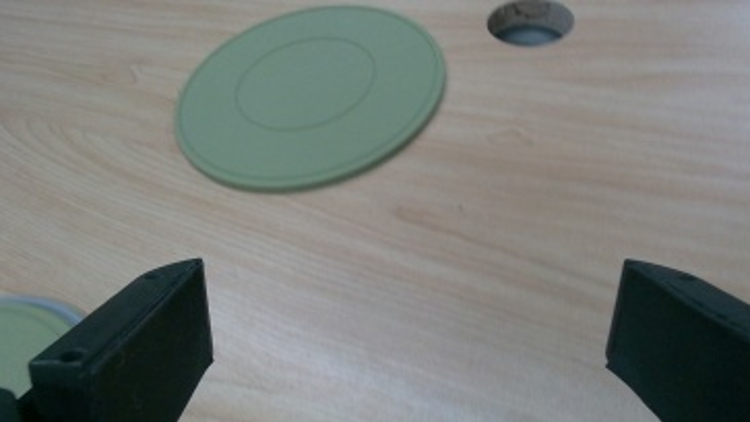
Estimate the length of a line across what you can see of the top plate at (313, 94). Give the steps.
Physical size: about 15.8 cm
Edge pixels: (181, 141), (442, 54)
Size in pixels = sqrt((442 - 181)^2 + (141 - 54)^2) = 275 px
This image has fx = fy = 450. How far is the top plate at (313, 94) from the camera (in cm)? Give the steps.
Distance = focal length * physical size / size in pixels = 450 * 15.8 / 275 = 25.9 cm
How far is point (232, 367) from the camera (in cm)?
17.8
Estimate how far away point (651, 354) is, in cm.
8.0
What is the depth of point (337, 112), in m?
0.25
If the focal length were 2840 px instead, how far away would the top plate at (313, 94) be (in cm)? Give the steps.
Distance = focal length * physical size / size in pixels = 2840 * 15.8 / 275 = 163.2 cm
